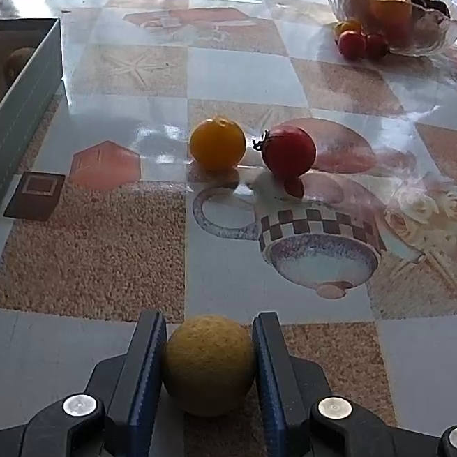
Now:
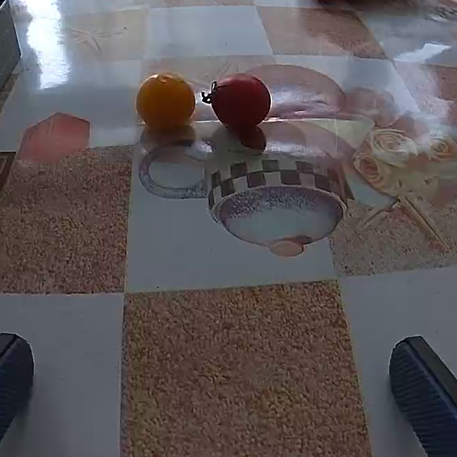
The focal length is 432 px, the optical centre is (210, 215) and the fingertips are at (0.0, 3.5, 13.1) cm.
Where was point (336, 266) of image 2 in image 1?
[373, 310]
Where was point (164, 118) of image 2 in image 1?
[216, 160]
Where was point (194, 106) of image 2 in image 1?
[244, 151]
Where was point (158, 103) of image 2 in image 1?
[213, 146]
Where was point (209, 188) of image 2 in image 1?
[260, 231]
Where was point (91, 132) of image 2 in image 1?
[142, 165]
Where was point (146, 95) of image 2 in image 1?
[201, 137]
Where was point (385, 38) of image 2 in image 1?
[406, 98]
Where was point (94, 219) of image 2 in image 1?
[151, 251]
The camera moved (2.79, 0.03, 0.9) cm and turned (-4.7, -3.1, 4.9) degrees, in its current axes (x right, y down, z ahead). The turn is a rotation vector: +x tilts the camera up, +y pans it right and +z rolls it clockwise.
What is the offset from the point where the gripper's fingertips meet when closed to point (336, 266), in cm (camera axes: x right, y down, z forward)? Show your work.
Same point in image 1: (373, 310)
Lens distortion: too large to triangulate
Estimated depth: about 13.4 cm
Right of the camera: about 4.1 cm
Down from the camera: about 1.6 cm
From the fingertips = (right, down, depth) - fingertips = (4.1, 1.6, 13.4) - (0.0, 3.5, 13.1) = (4.1, -1.9, 0.3) cm
Between the fingers? maybe
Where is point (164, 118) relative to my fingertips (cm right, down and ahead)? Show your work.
Same point in image 1: (216, 160)
Lens distortion: small
Corrected for the turn = (216, 160) rotated by (4.7, 3.1, -4.9) degrees = (233, 122)
Shift in x = 233 - 164 = 69 px
Pixels from centre = 233 - 210 = 23 px
Depth = (focal length * move right - pixels from centre * move ahead) / shift = (432 * 2.79 - 23 * 0.9) / 69 = (1205.28 - 20.7) / 69 = 1184.58 / 69 = 17.2 cm
Right of the camera: about -1.9 cm
Down from the camera: about -4.0 cm
From the fingertips = (right, down, depth) - fingertips = (-1.9, -4.0, 17.2) - (0.0, 3.5, 13.1) = (-1.9, -7.5, 4.1) cm
Between the fingers? no
